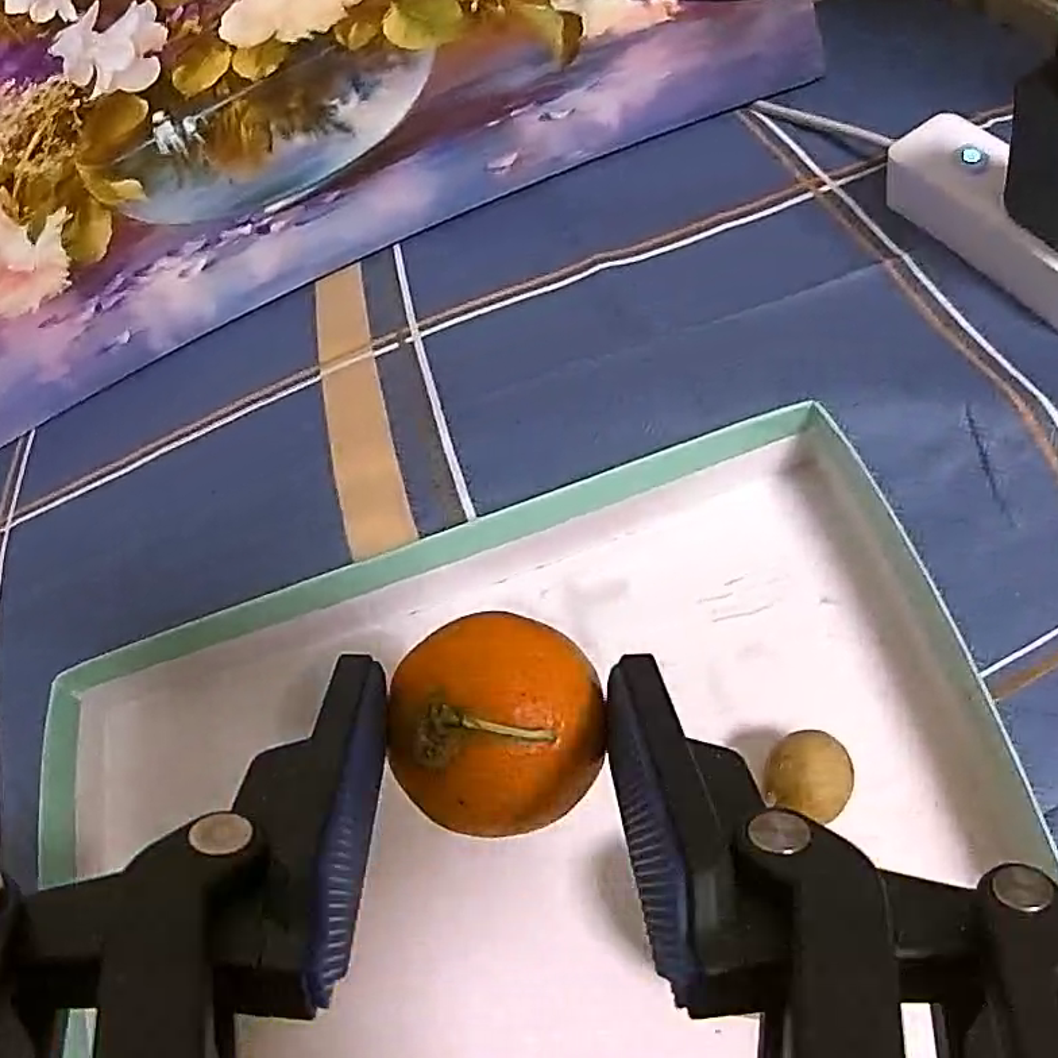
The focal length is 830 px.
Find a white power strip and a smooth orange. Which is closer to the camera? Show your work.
White power strip: pixel (945, 169), depth ≈ 28.6 cm
Smooth orange: pixel (494, 705), depth ≈ 11.5 cm
Compare the depths: 11.5 < 28.6
Closer to the camera: smooth orange
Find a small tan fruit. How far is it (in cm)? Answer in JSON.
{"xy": [810, 777], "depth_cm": 18.7}
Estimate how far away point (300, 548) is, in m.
0.305
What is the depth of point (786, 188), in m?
0.346
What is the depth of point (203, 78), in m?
0.338
